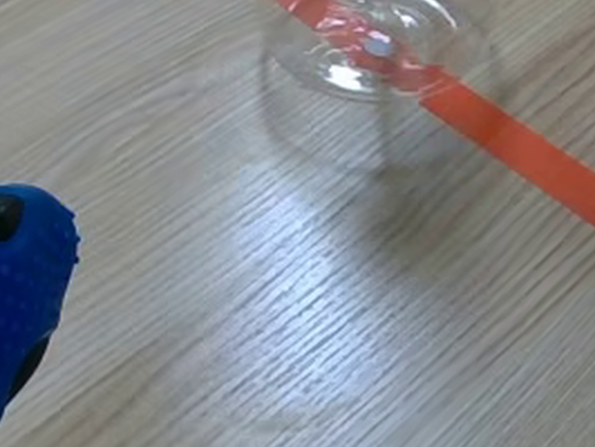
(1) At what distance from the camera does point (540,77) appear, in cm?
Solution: 33.5 cm
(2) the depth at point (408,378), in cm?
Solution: 26.3 cm
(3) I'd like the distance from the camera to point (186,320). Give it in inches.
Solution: 11.0 in
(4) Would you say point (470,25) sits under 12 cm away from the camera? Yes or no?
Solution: no
